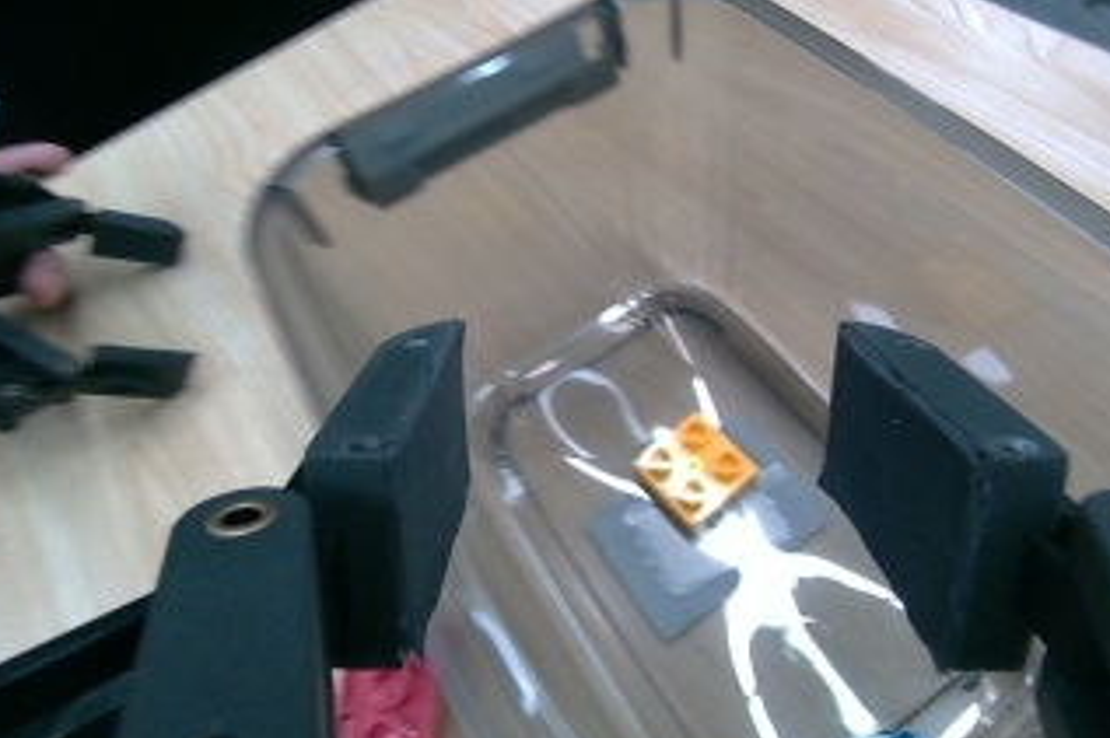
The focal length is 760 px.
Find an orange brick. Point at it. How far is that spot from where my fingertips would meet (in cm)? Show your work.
Where the fingertips would meet: at (646, 376), depth: about 11.2 cm
Orange brick: at (695, 470), depth: about 26.9 cm
Forward = object depth - fingertip depth = 26.9 - 11.2 = 15.7 cm
Right of the fingertips: about 3.0 cm
Down from the fingertips: about 4.2 cm
Total distance = sqrt(forward^2 + right^2 + down^2) = sqrt(15.7^2 + 3.0^2 + 4.2^2) = 16.5 cm
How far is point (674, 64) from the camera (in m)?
0.250
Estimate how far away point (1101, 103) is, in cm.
35.5
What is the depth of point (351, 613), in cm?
7.3
